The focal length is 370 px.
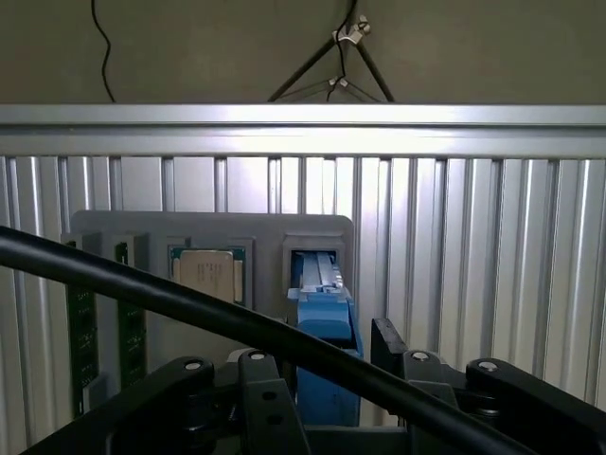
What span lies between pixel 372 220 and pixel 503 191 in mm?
96

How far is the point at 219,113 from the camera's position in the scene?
268mm

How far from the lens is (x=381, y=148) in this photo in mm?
267

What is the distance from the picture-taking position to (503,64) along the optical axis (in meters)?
1.068

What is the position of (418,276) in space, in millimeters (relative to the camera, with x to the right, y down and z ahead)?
(85, 33, 274)

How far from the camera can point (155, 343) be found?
277 mm

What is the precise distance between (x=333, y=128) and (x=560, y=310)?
21.5 cm

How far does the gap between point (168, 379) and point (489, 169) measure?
255 millimetres

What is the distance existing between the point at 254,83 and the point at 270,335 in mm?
1087

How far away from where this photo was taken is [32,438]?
297 millimetres

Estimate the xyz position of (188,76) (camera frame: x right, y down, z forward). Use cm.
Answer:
(-32.8, -44.7, 106.8)

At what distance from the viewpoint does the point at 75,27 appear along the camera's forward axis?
1.073 m

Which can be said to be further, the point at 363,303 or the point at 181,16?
the point at 181,16

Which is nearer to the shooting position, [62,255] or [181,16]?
[62,255]

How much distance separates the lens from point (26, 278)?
286 millimetres

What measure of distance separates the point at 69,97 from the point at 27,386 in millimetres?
1055

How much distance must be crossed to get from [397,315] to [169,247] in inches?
6.75

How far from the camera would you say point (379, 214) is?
0.272 meters

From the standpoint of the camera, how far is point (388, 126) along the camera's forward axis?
26.7 cm

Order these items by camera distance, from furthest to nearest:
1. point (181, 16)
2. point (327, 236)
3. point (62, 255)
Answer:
point (181, 16)
point (327, 236)
point (62, 255)

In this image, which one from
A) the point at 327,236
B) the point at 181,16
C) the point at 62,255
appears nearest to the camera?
the point at 62,255

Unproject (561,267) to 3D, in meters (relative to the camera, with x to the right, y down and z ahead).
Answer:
(0.190, 0.027, 0.272)
